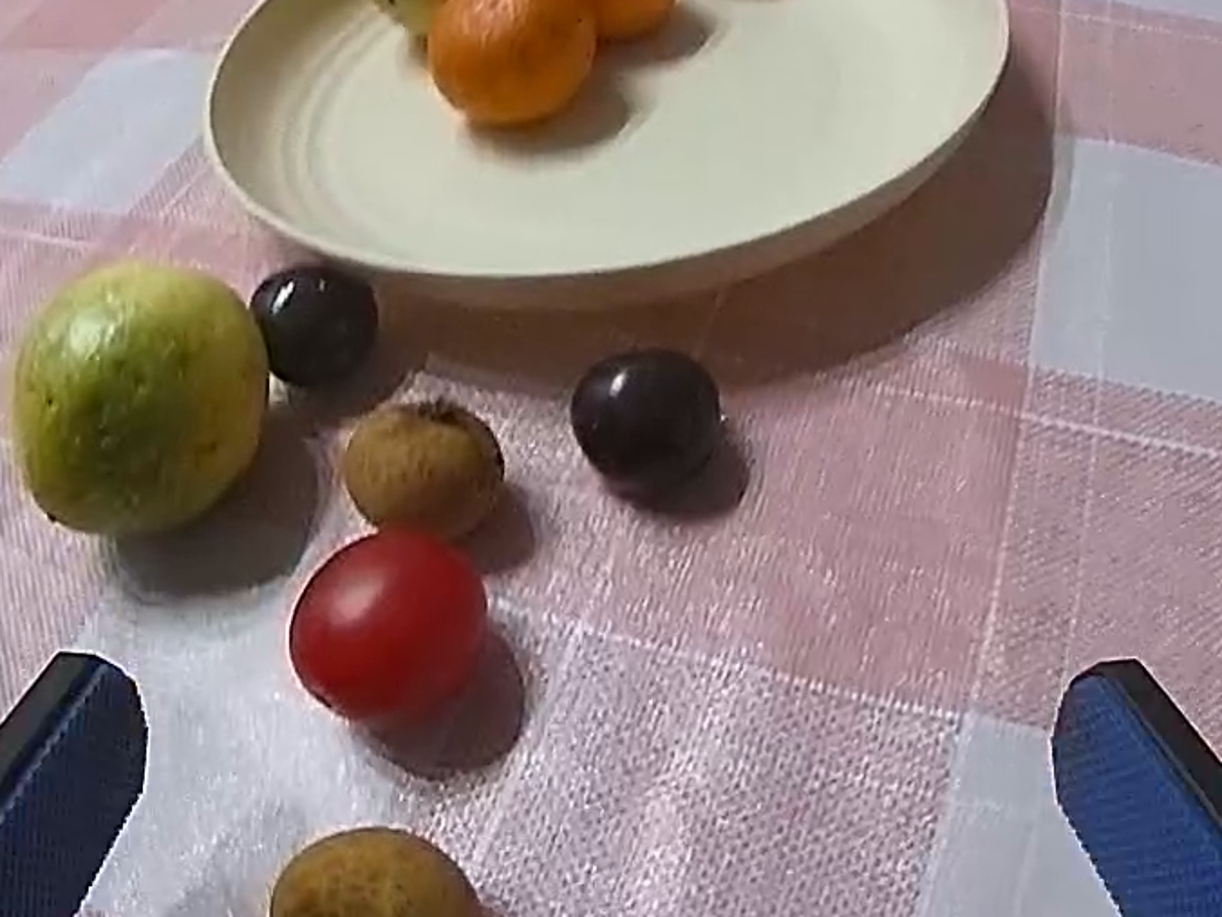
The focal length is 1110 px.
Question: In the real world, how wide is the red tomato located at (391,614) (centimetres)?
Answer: 2.8 centimetres

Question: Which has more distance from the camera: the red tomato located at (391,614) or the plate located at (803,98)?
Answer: The plate

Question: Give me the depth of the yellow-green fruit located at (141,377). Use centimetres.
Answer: 17.1 centimetres

